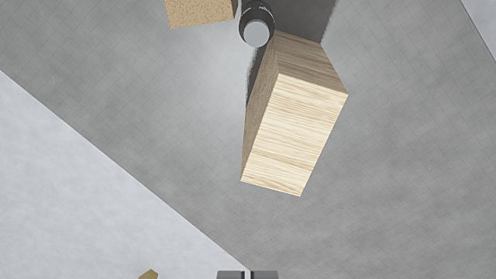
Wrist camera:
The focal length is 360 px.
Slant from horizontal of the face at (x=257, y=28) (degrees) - 0°
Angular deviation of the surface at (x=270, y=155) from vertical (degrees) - 90°
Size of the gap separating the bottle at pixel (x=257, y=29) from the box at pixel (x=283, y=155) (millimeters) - 6 mm
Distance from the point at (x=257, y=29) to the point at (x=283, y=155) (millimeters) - 150 mm
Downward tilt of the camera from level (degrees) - 61°
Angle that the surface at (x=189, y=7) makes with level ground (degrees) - 0°
